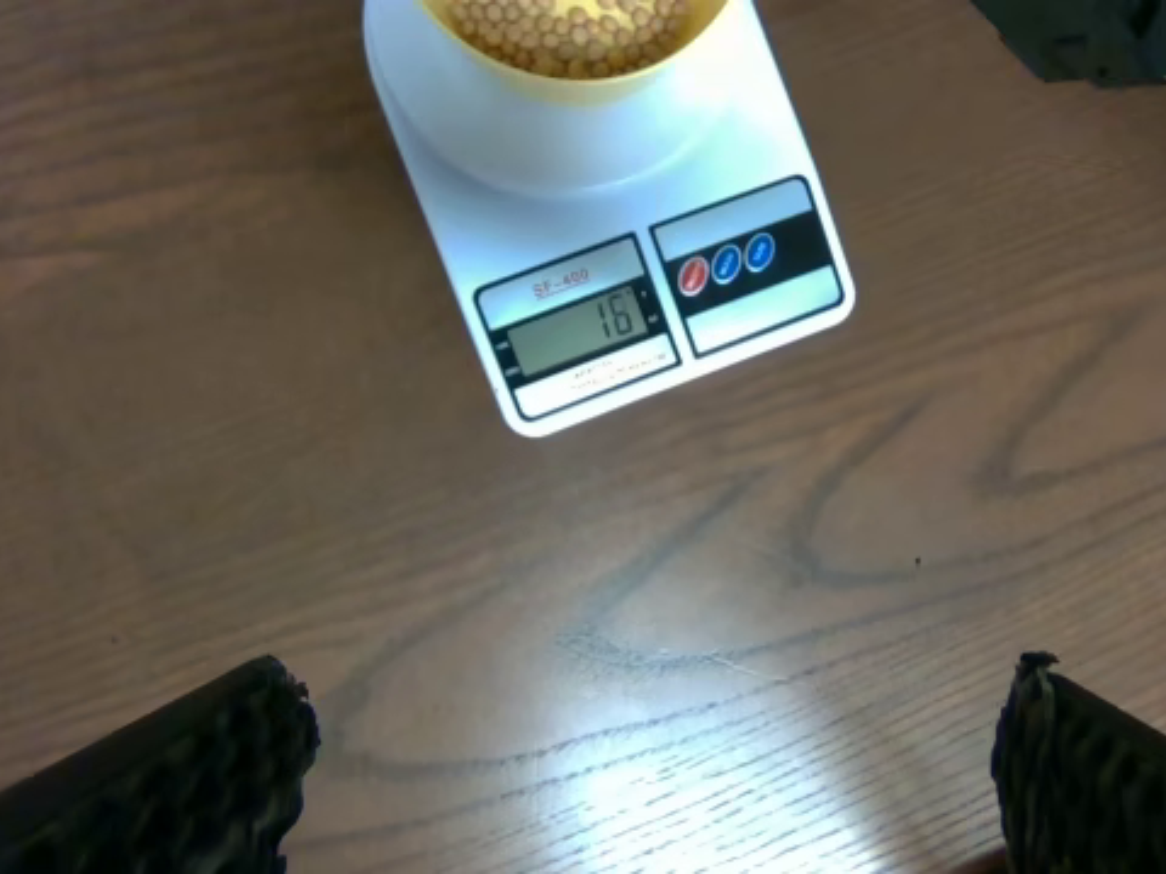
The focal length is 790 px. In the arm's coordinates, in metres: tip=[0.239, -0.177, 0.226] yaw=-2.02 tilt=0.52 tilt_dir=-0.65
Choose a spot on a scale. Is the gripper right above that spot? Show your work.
Scale: pixel (625, 210)
Spot straight below the gripper: (592, 549)
Offset right in the image ≈ 0.010 m
Offset up in the image ≈ 0.134 m
Image right, in the arm's axes = (cos(yaw), sin(yaw)) = (cos(-2.02), sin(-2.02)) = (-0.434, -0.901)
Image up, in the arm's axes = (-sin(yaw), cos(yaw)) = (0.901, -0.434)
Move = offset right × image right + offset up × image up = 0.010 × (-0.434, -0.901) + 0.134 × (0.901, -0.434) = (0.116, -0.067) m
New position = tip + move = (0.239, -0.177) + (0.116, -0.067) = (0.355, -0.244) m
Distance to move = √(0.116² + (-0.067)²) = 0.134 m
Lined up (within 0.02 m)? 0.134 ≥ 0.02, so no
